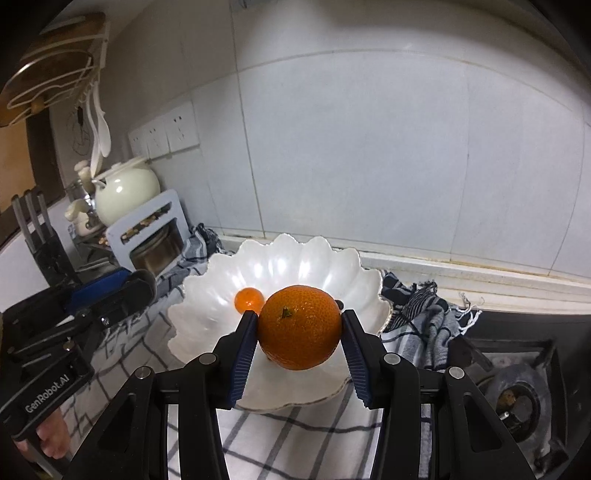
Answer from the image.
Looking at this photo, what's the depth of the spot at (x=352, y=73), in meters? 0.220
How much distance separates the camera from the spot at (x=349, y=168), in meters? 0.303
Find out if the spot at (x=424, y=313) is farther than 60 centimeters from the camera no
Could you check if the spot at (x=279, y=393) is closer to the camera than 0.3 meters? yes
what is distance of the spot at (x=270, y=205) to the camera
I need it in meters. 0.389
